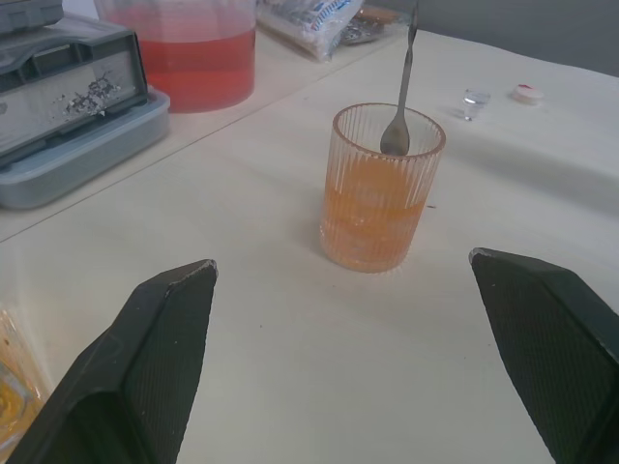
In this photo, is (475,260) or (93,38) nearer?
(475,260)

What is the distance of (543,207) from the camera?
13.07 inches

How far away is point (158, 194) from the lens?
1.048 ft

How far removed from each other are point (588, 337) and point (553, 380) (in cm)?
1.3

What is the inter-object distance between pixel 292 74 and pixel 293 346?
405mm

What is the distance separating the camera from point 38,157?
283 mm

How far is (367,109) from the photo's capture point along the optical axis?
24.6 centimetres

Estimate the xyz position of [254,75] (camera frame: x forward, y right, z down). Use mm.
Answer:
(461, -65, -189)

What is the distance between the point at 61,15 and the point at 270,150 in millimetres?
207

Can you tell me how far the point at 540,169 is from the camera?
14.85 inches

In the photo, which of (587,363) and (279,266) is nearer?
(587,363)

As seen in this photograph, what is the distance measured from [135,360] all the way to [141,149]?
344 mm

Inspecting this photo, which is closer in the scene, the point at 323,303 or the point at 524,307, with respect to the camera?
the point at 524,307

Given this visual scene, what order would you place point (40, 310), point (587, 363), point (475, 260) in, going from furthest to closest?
point (40, 310) > point (475, 260) > point (587, 363)

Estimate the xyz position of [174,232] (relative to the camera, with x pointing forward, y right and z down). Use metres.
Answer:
(0.287, -0.101, 0.001)

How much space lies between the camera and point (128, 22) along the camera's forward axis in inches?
13.65

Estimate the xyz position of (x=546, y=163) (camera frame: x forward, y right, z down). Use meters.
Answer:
(0.386, 0.245, -0.070)

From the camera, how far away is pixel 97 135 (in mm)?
307

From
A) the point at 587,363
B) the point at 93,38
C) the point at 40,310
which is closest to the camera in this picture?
the point at 587,363

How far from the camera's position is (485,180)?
357 millimetres

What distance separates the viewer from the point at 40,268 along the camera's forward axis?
10.11 inches

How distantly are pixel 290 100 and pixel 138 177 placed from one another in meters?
0.212
